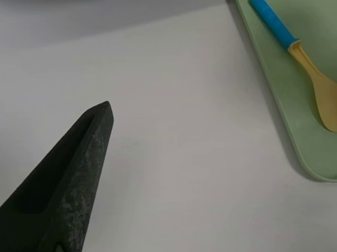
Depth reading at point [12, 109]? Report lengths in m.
0.337 m
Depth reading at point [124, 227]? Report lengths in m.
0.298 m
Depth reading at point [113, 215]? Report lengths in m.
0.301 m
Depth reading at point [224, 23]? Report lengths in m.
0.359 m
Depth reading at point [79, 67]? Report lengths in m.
0.348 m
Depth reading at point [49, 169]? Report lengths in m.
0.093 m
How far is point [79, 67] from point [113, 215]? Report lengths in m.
0.155 m
